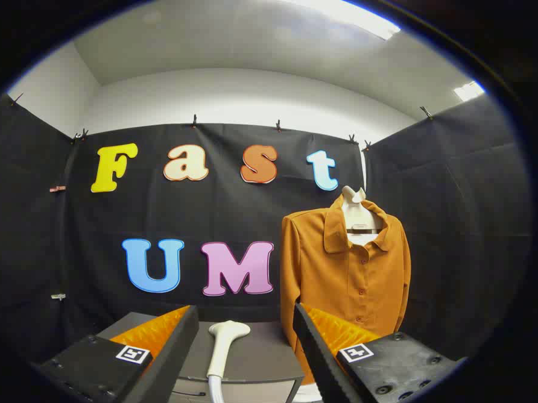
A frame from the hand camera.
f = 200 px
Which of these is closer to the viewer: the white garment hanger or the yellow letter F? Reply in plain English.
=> Looking at the white garment hanger and the yellow letter F, the camera sits closer to the white garment hanger.
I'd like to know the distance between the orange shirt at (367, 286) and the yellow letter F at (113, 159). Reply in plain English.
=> The segment joining the orange shirt at (367, 286) and the yellow letter F at (113, 159) has a length of 128.4 centimetres.
